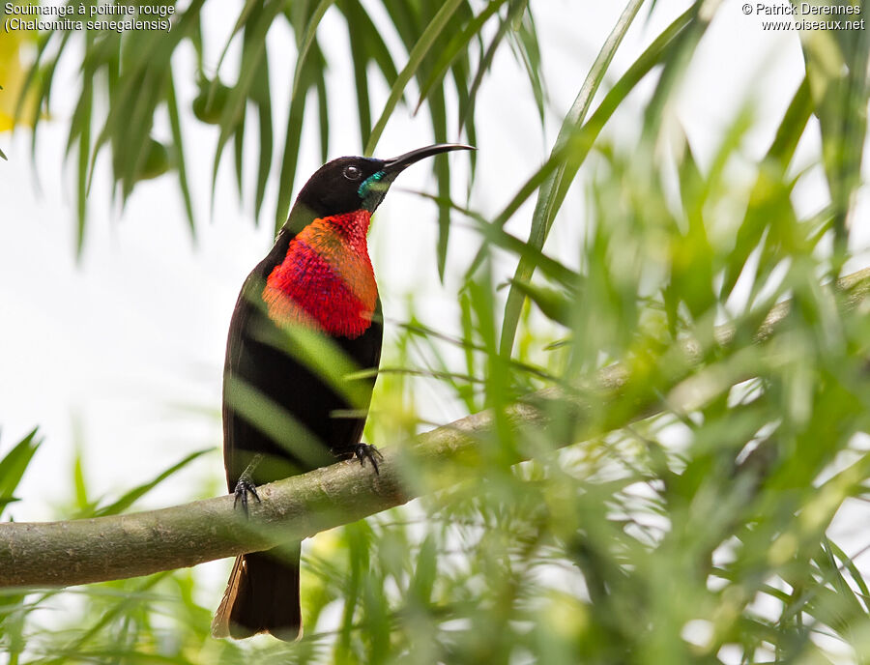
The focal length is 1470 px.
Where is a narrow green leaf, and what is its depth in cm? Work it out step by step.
Location: (180, 152)
Edges: (170, 71), (193, 235)
Size in pixels = sqrt((193 - 170)^2 + (235 - 71)^2) = 166 px
Physical size ≈ 4.9 cm
Depth = focal length * physical size / size in pixels = 1470 * 4.9 / 166 = 43.4 cm
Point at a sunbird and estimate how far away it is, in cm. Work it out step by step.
Location: (301, 368)
Edges: (243, 635), (351, 159)
Size in pixels = sqrt((351 - 243)^2 + (635 - 159)^2) = 488 px
Physical size ≈ 13.8 cm
Depth = focal length * physical size / size in pixels = 1470 * 13.8 / 488 = 41.6 cm
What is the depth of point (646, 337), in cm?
22.6
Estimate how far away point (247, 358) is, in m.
0.42
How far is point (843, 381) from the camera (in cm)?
21.6
